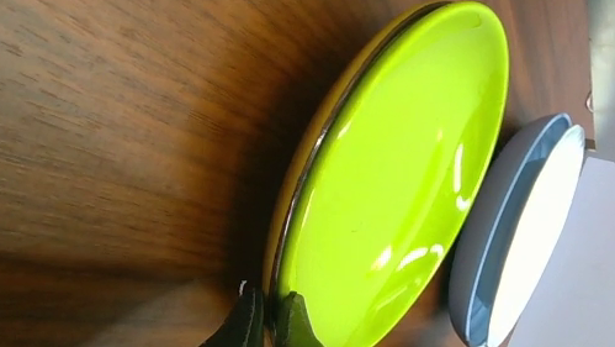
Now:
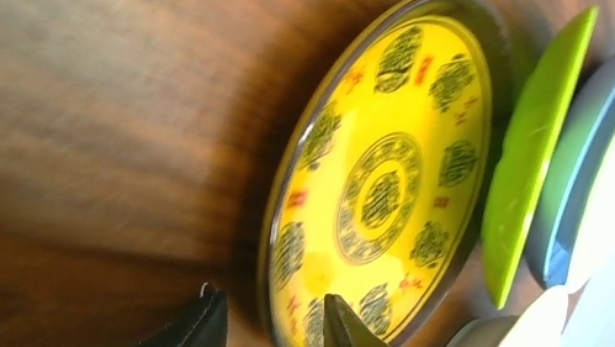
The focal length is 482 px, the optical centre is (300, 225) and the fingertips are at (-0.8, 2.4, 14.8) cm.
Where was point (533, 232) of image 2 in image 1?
[454, 289]
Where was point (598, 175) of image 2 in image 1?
[514, 237]
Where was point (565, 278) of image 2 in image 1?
[486, 335]
